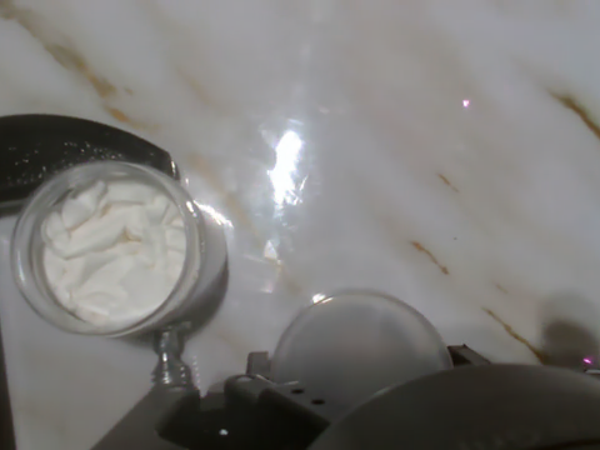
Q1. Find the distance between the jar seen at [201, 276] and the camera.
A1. Roughly 21.6 centimetres from the viewpoint.

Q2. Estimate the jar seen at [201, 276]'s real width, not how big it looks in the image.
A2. Something like 6.3 centimetres.

